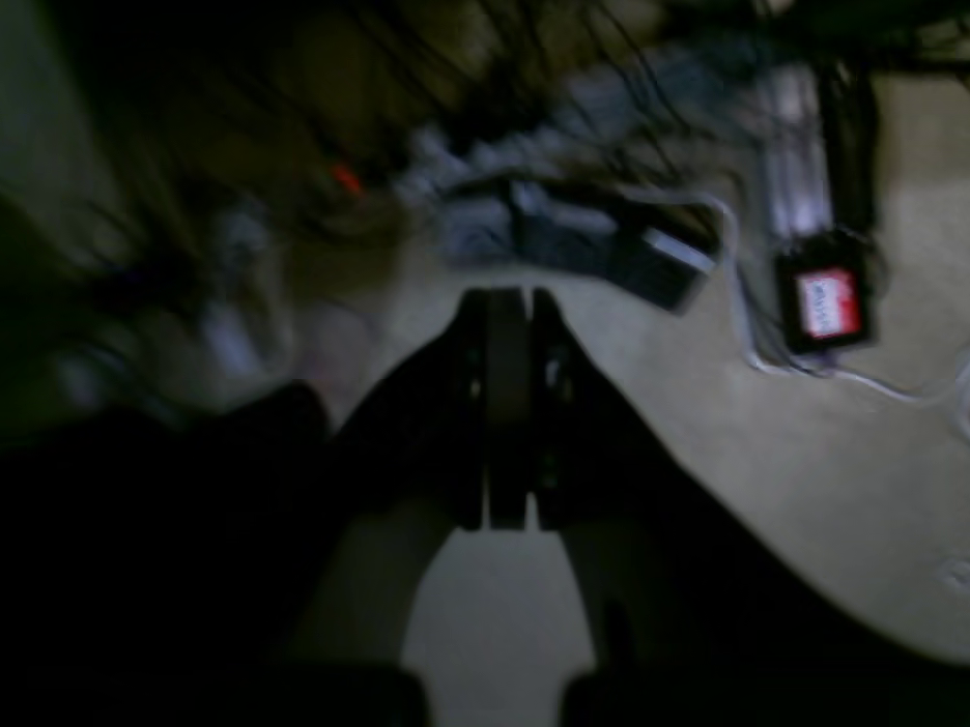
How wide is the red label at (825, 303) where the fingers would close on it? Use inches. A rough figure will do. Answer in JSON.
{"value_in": 3}
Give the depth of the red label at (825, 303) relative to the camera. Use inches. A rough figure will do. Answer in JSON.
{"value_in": 27}
